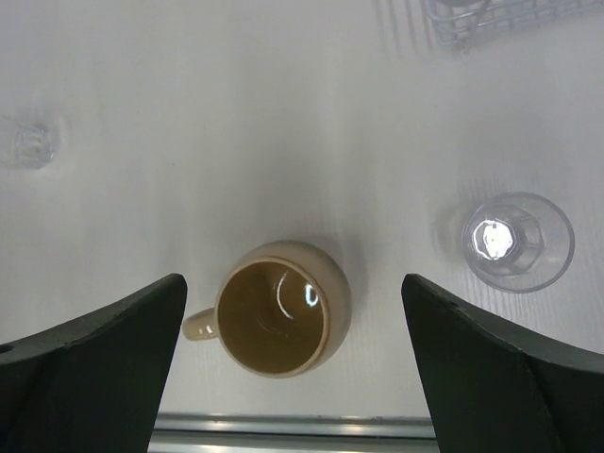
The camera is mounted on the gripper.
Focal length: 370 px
<question>Along the direction of approach, how far does the beige mug seen at (279, 315) lie ahead of the tips (cm)?</question>
<answer>For the fingertips to be even with the beige mug seen at (279, 315), the arm must advance 7.1 cm.</answer>
<question>What is the projected distance from the fingertips to the dish rack seen at (460, 25) along the approach direction (cm)?</question>
<answer>Along the gripper's pointing direction, the dish rack seen at (460, 25) lies ahead of the fingertips by 24.2 cm.</answer>
<question>Looking at the image, is the beige mug seen at (279, 315) situated on the gripper's left or right?</question>
<answer>To center on the beige mug seen at (279, 315), the arm must translate left.</answer>
<question>L/R offset to the dish rack seen at (460, 25) from the tips (cm)?</question>
<answer>To line the gripper up with the dish rack seen at (460, 25), it needs to move 13.5 cm to the right.</answer>
